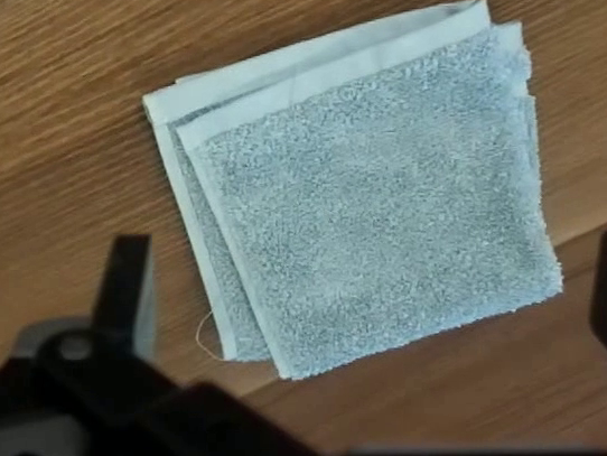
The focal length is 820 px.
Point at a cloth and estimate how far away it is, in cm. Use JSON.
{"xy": [386, 204], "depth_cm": 42.7}
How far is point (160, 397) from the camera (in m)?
0.099
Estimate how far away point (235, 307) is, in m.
0.445
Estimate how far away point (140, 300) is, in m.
0.133
